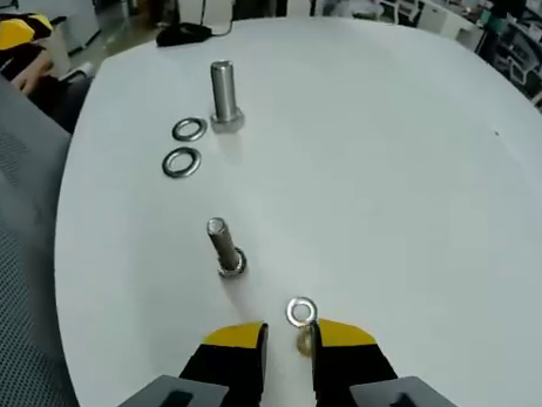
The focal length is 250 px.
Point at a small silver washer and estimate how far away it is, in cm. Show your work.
Location: (300, 300)
Opposite edges: (286, 311), (317, 311)
Apparent span = 317 - 286 = 31 px
True span ~ 1.9 cm
Distance = focal length * true span / apparent span = 250 * 1.9 / 31 = 15.3 cm
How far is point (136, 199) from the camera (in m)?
0.181
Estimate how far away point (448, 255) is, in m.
0.170
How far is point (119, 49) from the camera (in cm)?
207.4
